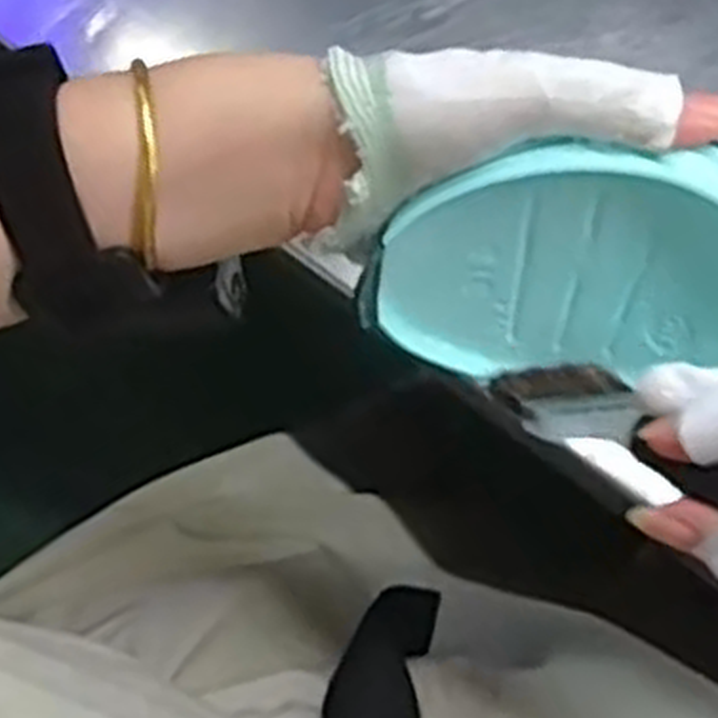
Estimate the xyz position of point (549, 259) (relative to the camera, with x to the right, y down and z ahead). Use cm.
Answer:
(5.5, -2.9, 34.4)

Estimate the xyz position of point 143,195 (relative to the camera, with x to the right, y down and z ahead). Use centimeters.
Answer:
(-5.9, -4.5, 32.8)

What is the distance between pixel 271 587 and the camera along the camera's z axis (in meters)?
0.515

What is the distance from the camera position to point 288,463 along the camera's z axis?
2.160 feet

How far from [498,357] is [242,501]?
271 millimetres

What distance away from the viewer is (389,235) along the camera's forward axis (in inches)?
13.16

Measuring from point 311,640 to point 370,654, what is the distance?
0.059 metres

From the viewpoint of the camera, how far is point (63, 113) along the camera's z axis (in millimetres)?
329

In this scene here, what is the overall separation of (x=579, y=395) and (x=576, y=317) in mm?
23

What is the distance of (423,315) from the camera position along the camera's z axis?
35.6cm

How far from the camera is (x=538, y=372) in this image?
36.3 centimetres

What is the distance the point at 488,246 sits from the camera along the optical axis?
1.130 ft

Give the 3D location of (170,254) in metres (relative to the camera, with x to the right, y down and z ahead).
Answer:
(-0.053, -0.030, 0.341)

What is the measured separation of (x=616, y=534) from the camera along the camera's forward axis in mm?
689

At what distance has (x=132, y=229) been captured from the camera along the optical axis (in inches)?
13.13
